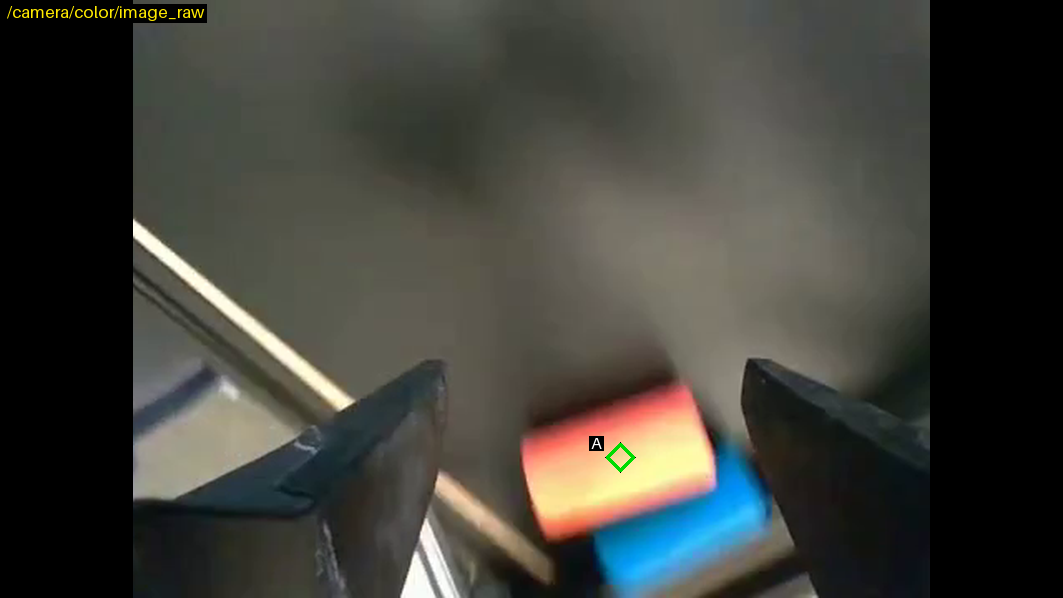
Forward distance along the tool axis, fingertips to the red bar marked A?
approx. 2.6 in

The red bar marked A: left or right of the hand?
right

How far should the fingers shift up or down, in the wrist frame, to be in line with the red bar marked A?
down by 2.6 in

